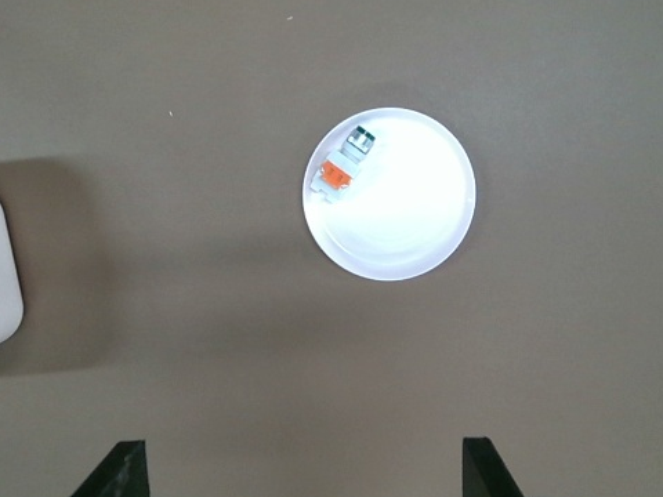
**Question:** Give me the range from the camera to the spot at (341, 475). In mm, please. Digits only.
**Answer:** 645

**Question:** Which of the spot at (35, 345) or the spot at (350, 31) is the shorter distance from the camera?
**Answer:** spot at (350, 31)

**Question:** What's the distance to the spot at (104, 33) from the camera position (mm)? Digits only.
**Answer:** 596

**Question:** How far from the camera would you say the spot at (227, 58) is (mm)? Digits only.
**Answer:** 586

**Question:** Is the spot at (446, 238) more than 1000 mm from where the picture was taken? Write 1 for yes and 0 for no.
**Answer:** 0

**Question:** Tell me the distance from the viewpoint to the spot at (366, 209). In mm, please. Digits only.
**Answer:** 594

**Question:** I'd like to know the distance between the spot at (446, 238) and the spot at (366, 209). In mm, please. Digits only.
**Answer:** 93

